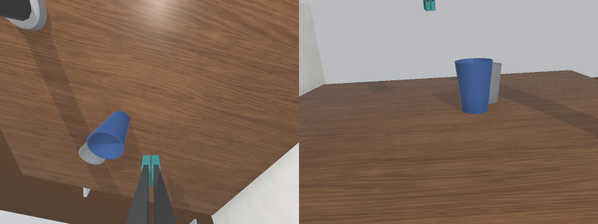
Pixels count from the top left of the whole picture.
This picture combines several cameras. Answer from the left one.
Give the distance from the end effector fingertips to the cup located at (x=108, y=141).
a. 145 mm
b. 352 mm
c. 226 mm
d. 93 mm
c. 226 mm

